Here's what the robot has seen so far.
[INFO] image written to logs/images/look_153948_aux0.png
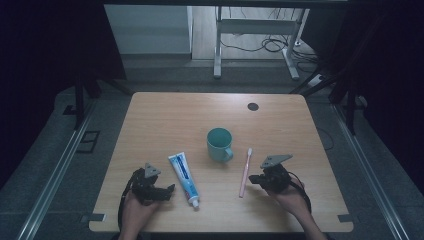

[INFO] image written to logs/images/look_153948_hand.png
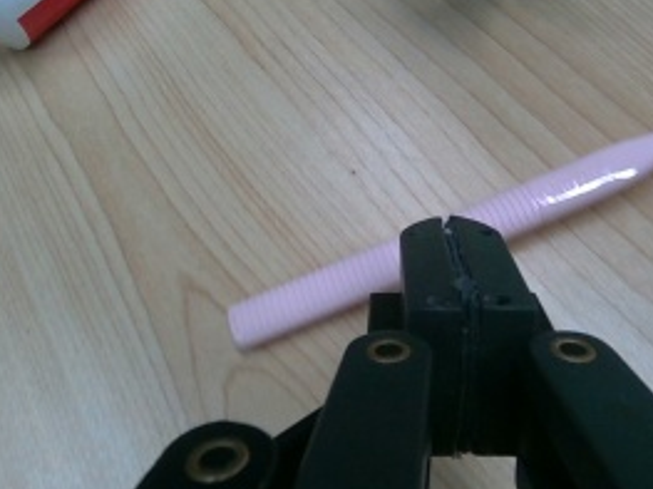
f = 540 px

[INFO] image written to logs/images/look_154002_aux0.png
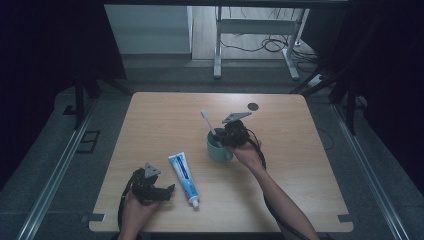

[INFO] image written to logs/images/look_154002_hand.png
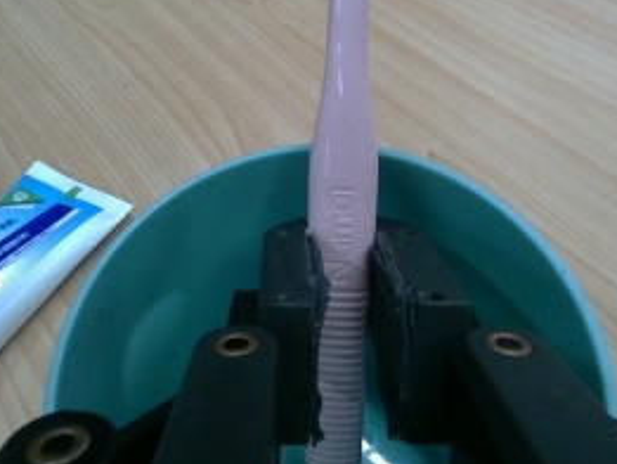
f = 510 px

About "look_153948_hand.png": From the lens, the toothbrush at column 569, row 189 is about 132 mm away.
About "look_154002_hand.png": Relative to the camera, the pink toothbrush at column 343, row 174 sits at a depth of 90 mm.
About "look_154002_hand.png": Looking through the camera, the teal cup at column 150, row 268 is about 102 mm away.
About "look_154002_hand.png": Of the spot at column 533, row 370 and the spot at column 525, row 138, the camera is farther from the spot at column 525, row 138.
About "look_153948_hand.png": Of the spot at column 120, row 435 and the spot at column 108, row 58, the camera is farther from the spot at column 108, row 58.
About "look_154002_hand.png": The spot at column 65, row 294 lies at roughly 203 mm from the camera.
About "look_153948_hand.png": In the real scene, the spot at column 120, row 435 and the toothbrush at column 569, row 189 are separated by 131 mm, point to point.
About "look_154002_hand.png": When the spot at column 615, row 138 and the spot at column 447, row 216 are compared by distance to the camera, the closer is the spot at column 447, row 216.
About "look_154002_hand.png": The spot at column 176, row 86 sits 268 mm from the camera.
